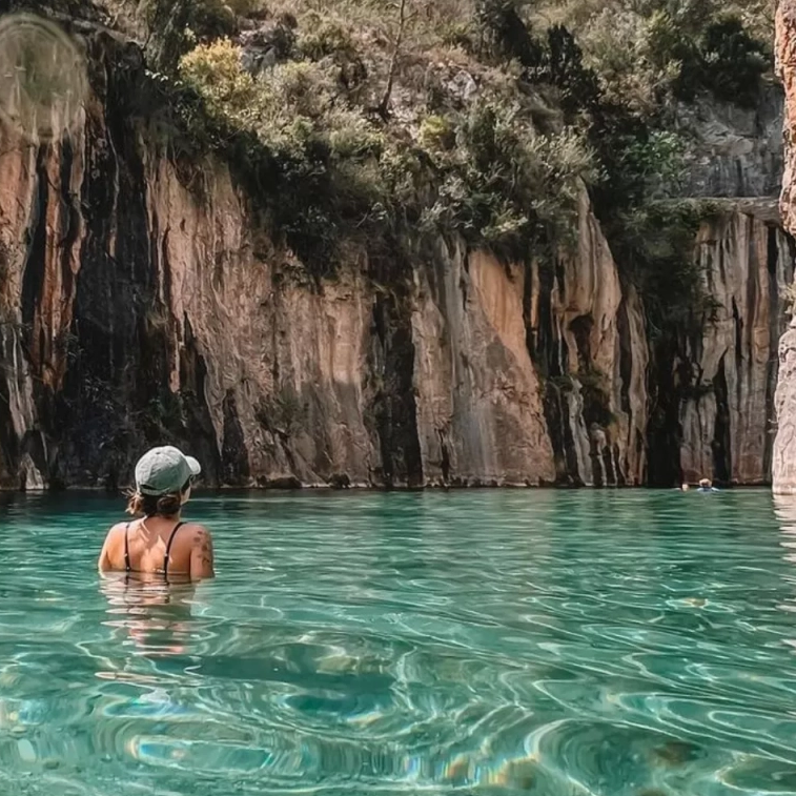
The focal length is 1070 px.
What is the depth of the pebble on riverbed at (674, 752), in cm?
287.3
